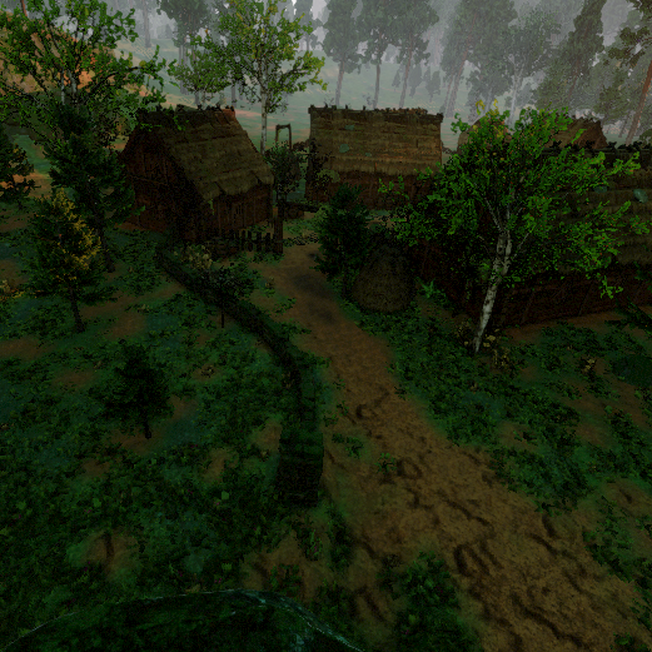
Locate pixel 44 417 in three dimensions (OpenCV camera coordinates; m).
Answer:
(-9.76, 3.13, 13.58)

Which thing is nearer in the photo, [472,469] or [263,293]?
[472,469]

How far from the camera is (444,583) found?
10.5 meters

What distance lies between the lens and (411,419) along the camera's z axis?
15.2m

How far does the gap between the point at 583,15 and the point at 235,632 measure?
102525mm

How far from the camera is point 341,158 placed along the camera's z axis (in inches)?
1429

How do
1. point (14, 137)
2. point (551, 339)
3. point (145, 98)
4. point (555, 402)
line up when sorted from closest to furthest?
point (555, 402) < point (551, 339) < point (145, 98) < point (14, 137)

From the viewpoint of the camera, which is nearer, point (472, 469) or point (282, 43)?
point (472, 469)

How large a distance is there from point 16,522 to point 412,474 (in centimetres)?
1121

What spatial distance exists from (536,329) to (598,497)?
9.71 m

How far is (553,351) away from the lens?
19182 mm

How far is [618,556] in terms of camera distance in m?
11.3

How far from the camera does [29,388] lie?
14.5 metres

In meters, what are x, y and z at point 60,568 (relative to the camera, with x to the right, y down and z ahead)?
(-6.45, 5.85, 9.73)

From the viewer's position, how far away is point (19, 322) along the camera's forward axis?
59.0 feet

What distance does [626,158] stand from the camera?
22317 mm

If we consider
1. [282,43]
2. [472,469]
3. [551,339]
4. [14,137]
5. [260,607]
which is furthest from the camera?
[14,137]

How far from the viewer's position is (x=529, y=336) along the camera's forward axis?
66.6 ft

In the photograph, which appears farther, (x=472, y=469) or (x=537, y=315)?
(x=537, y=315)

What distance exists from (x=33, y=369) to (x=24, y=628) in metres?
9.97

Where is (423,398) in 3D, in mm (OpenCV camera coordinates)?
(3794, 2798, 16159)

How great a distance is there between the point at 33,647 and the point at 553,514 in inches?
501

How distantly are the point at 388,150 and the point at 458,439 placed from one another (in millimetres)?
30105
